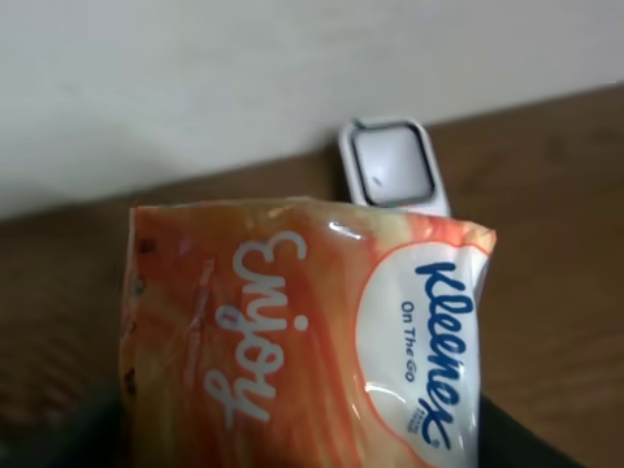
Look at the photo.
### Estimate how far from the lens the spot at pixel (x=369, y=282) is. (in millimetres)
72 mm

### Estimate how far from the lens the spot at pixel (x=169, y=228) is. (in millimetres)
77 mm

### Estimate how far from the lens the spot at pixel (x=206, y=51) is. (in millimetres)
363 mm

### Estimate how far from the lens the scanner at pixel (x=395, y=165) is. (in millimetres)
468 mm

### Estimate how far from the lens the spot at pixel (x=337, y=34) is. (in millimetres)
393 mm

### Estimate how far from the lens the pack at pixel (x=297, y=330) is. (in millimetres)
69 mm

